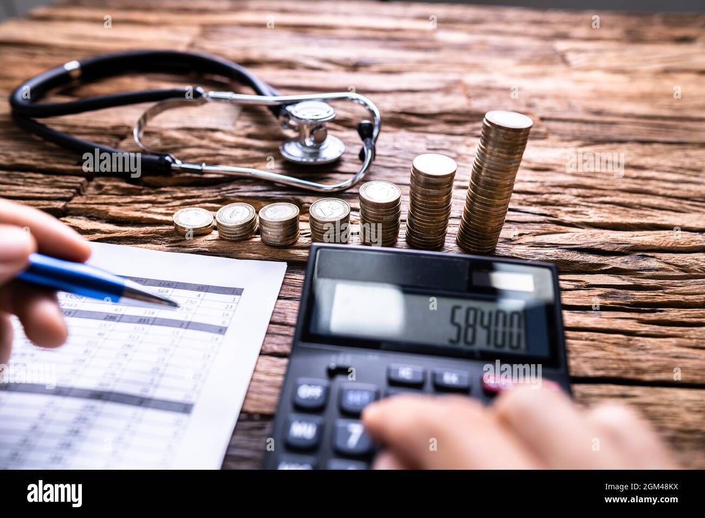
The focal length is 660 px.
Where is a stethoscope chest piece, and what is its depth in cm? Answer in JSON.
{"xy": [310, 134], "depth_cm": 42.1}
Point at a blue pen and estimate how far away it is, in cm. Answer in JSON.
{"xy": [86, 280], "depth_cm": 30.0}
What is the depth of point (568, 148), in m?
0.45
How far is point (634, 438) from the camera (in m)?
0.24
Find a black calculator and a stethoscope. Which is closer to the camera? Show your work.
Black calculator: at (407, 341), depth ≈ 30.1 cm
Stethoscope: at (168, 98), depth ≈ 45.1 cm
Depths: 30.1 < 45.1
Answer: black calculator
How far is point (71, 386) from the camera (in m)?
0.30
